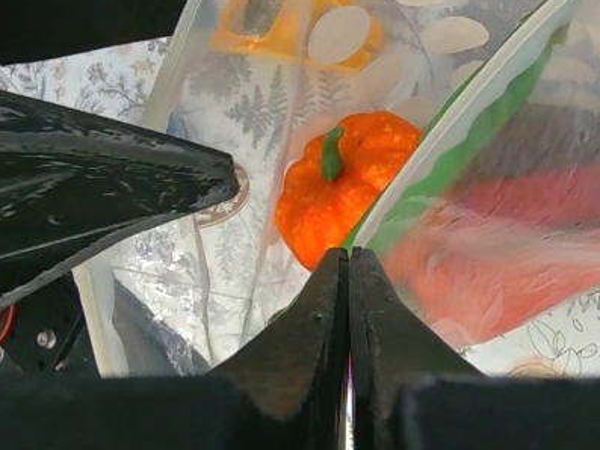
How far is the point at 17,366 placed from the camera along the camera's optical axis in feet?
1.744

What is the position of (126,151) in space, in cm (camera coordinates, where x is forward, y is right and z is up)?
(13.7, -3.5, 1.5)

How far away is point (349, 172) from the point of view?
0.248 metres

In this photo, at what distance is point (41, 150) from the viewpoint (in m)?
0.129

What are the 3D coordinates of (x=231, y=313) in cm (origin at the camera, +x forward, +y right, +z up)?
(45.1, -4.5, -5.9)

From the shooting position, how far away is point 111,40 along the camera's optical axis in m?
0.191

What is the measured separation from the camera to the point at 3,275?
0.155 meters

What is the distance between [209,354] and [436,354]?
15.21 inches

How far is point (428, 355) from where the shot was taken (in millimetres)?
84

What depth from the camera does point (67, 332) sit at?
19.99 inches

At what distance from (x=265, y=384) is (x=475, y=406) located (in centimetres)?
4.5

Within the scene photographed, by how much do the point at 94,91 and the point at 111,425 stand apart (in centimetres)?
54.3

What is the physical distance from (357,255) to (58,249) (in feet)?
0.232

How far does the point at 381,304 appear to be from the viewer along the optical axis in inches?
4.12

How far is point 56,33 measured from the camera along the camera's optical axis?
0.615 feet

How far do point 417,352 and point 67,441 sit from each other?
5.9cm

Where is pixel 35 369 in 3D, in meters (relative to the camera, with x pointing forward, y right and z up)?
(0.519, -0.199, -0.108)
